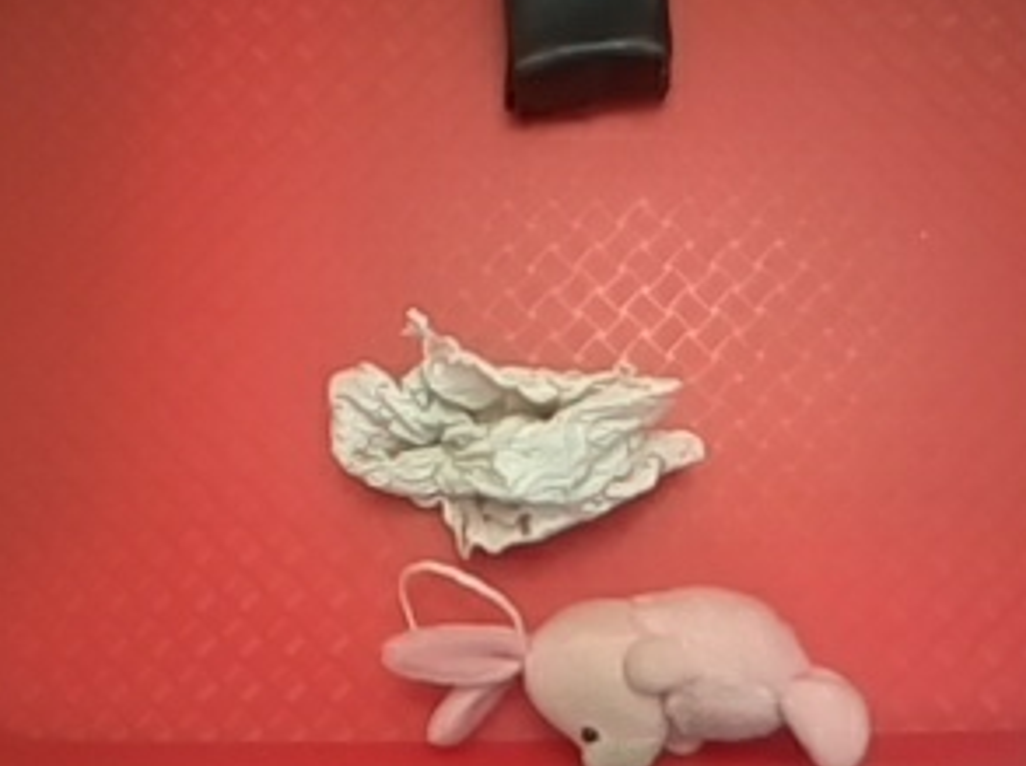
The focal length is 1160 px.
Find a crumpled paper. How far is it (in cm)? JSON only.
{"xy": [502, 431], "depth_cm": 27.8}
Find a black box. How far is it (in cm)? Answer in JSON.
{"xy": [590, 5], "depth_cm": 28.7}
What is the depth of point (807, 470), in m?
0.294
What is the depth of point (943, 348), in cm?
29.7
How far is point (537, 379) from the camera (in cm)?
27.9
